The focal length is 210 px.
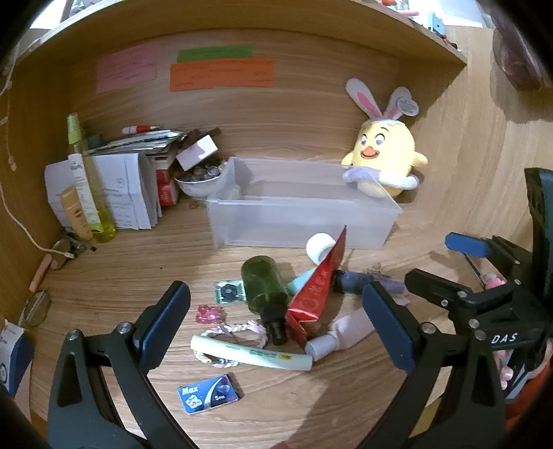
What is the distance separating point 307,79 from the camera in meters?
0.372

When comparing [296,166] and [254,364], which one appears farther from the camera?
[296,166]

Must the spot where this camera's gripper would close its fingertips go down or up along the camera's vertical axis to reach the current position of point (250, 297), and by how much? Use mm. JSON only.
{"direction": "down", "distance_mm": 36}

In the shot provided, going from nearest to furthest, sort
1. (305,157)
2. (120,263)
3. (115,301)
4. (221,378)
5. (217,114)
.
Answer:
(221,378) → (115,301) → (120,263) → (217,114) → (305,157)

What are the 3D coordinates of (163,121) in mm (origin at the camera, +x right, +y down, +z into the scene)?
(-230, -208, 352)

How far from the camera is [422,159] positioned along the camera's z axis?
314mm

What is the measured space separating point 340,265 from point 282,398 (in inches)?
7.28

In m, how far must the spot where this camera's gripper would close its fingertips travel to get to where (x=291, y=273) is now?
0.133

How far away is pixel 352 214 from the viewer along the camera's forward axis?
0.846ft

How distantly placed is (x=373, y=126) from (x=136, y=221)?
0.484 m

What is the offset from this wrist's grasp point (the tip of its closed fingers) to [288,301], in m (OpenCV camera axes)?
(0.013, 0.047, 0.083)

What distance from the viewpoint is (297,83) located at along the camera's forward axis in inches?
14.77

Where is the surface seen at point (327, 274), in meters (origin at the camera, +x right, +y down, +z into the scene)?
(0.045, 0.046, 0.183)

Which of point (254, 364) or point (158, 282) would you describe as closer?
point (254, 364)

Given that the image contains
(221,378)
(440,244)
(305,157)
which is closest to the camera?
(221,378)

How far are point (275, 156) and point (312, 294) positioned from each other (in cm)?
36.2

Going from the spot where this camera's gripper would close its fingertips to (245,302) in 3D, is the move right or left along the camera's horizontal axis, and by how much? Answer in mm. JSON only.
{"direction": "left", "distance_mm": 34}

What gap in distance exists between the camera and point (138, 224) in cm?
29.8

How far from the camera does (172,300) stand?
0.085 m

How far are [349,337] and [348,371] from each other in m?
0.034

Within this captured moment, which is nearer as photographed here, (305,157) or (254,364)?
(254,364)

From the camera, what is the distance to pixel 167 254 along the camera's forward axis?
270mm

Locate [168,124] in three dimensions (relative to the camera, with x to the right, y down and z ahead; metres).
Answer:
(-0.220, -0.201, 0.360)

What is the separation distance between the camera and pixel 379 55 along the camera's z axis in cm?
34.8

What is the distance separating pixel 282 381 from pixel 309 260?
0.534 ft

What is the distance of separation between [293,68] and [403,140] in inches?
10.56

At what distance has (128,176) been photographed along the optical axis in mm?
250
